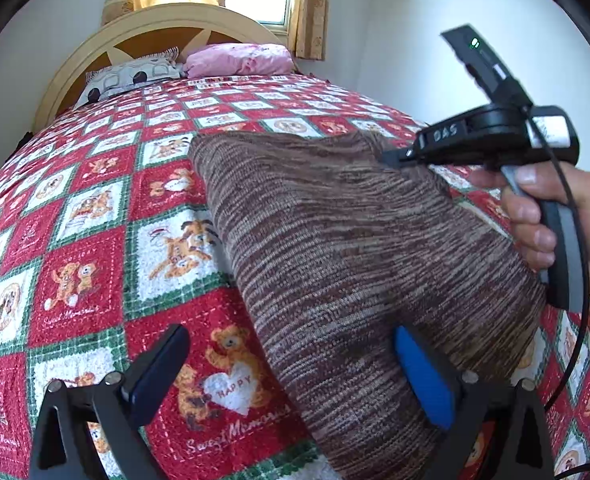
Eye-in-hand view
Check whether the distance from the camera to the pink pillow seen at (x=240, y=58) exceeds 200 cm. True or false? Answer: false
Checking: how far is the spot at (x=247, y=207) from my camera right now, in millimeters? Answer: ~130 mm
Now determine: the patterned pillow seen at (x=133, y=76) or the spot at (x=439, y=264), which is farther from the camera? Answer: the patterned pillow seen at (x=133, y=76)
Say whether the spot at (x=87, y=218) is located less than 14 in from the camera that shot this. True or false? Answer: true
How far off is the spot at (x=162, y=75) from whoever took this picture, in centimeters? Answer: ~89.8 cm
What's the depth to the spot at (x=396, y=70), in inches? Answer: ~56.0 in
